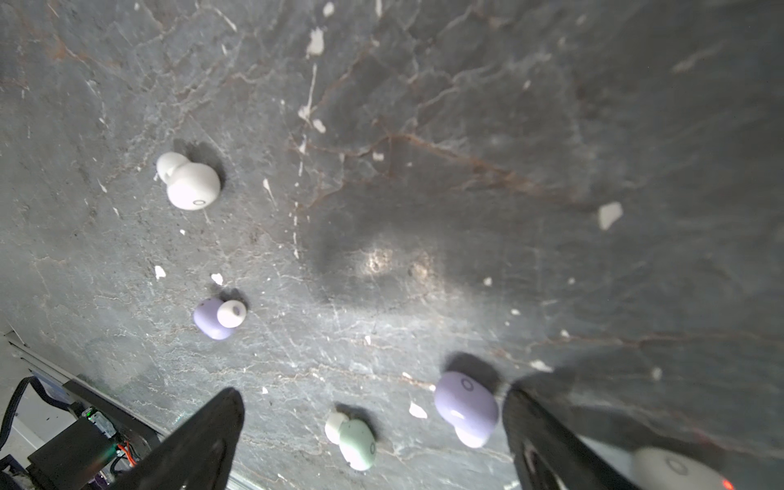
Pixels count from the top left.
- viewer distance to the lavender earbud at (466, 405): 9 centimeters
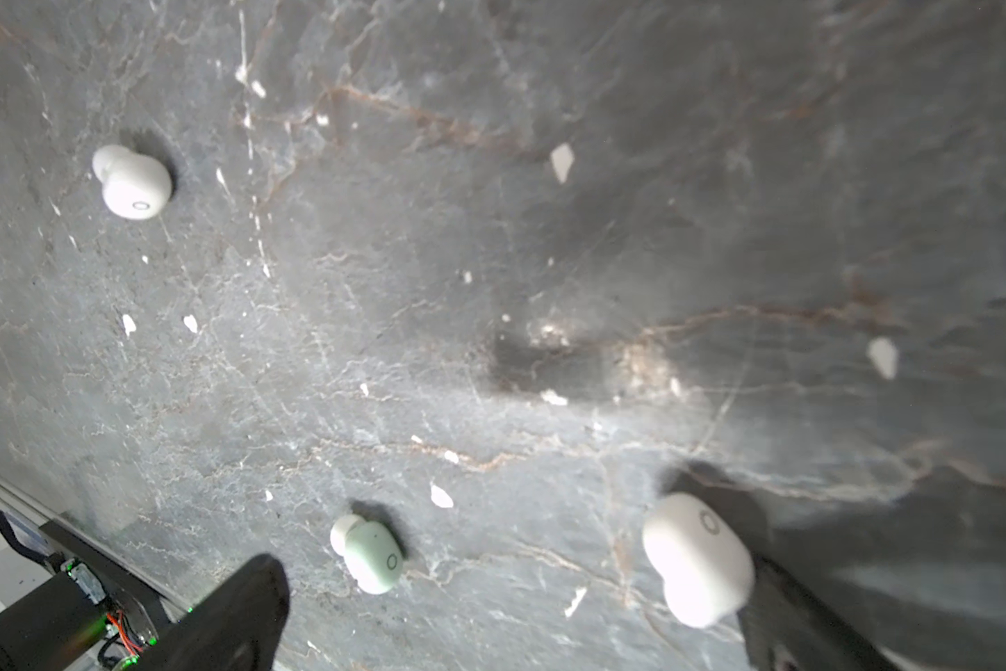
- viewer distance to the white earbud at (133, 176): 13 centimeters
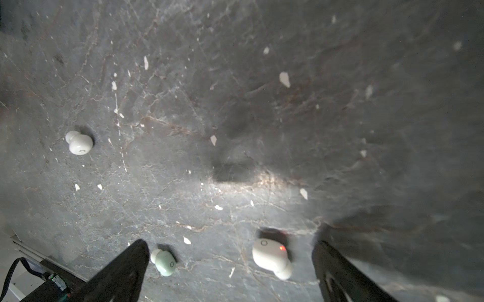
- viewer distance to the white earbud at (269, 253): 10 centimeters
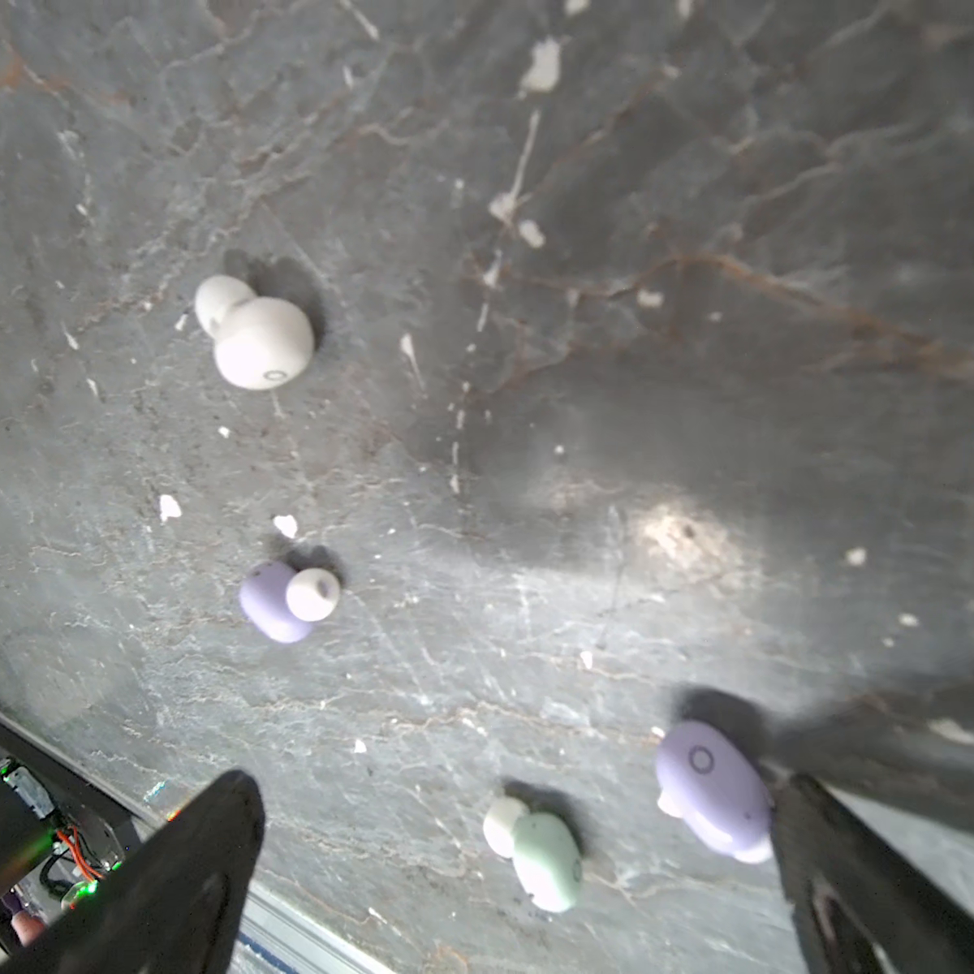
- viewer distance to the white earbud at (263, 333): 10 centimeters
